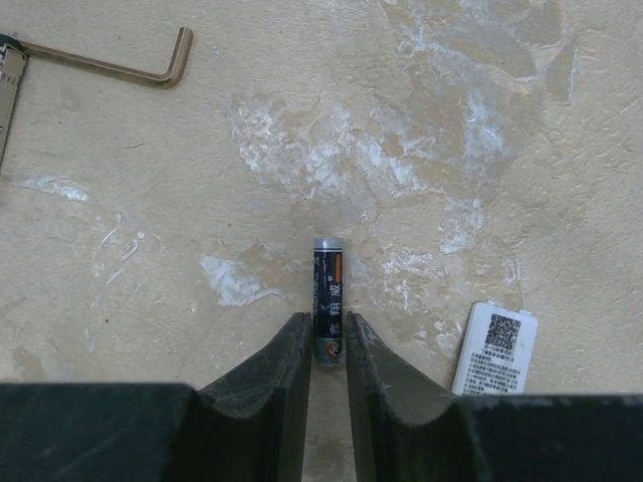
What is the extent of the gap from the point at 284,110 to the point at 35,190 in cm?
9.2

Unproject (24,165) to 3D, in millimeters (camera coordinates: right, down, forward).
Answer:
(-104, -27, 154)

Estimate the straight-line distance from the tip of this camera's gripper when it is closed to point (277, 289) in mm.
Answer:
21

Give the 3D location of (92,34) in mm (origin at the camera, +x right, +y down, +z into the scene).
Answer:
(-80, -72, 154)

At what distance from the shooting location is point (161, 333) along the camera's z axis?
15.4cm

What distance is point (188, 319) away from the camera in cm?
15.4

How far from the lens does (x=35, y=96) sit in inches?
6.07

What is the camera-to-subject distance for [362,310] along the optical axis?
15.2 centimetres

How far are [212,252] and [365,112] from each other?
0.072 m

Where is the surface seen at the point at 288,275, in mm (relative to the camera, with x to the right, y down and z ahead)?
(-11, 12, 153)

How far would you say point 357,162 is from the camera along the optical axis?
15.2 centimetres

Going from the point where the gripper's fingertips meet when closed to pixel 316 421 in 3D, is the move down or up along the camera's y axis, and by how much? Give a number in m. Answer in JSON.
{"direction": "down", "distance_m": 0.035}

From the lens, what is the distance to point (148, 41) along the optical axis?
153mm

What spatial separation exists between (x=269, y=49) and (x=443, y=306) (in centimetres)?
10.8

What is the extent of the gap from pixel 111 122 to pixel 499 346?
0.513 ft

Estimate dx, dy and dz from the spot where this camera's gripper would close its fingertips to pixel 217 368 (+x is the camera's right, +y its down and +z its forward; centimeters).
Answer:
(-3.8, 1.7, 0.6)

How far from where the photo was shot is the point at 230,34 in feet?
0.501

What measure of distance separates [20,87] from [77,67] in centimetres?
2.1

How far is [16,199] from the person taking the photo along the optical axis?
0.507 ft

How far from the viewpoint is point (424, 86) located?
152 mm

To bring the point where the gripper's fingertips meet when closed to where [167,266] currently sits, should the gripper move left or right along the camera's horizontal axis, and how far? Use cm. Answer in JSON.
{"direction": "left", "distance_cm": 5.6}

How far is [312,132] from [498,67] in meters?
0.069
